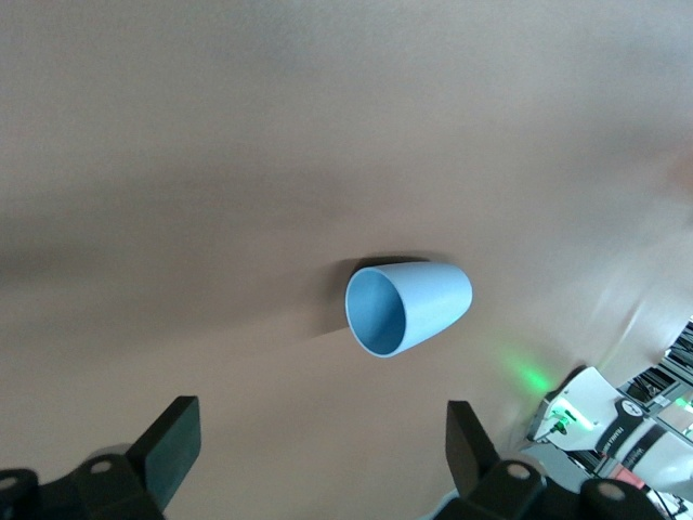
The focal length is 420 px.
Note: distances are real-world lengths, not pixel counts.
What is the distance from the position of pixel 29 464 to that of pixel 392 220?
0.326 meters

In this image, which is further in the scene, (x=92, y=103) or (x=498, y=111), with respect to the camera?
(x=498, y=111)

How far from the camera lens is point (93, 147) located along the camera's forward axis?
219mm

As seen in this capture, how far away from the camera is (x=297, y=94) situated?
0.869ft

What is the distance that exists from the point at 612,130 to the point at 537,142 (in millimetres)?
144

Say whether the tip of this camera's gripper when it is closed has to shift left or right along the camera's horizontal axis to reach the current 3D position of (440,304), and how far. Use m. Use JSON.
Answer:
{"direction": "right", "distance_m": 0.088}

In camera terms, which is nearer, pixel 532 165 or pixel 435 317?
pixel 435 317

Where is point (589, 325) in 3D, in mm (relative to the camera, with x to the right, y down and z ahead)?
(467, 119, 812)

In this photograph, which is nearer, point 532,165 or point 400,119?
point 400,119

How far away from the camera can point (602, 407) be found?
0.861 metres

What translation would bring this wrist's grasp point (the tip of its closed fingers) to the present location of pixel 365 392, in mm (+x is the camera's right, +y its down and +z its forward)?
(28, 86, 322)

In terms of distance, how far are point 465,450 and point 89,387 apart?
271mm

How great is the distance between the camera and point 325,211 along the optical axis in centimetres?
32.4

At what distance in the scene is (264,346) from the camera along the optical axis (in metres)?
0.359

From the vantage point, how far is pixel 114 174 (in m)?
0.230

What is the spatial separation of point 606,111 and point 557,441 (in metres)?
0.768

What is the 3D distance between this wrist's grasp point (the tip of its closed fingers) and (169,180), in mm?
170

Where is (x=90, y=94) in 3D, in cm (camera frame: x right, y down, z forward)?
(-12.9, -8.4, 20.7)

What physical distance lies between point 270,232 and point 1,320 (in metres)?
0.165

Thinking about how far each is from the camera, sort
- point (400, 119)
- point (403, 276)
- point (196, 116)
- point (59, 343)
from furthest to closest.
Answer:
point (403, 276) → point (400, 119) → point (59, 343) → point (196, 116)

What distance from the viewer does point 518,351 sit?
681 millimetres

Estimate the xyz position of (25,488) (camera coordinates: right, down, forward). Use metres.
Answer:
(-0.077, 0.053, 0.100)

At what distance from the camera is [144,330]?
289 mm

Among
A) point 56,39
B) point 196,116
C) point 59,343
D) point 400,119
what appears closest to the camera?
point 56,39

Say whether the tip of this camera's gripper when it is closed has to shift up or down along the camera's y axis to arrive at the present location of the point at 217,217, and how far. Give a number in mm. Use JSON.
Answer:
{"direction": "up", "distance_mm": 94}

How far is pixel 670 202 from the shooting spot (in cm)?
72.2

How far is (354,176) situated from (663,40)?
41.2 cm
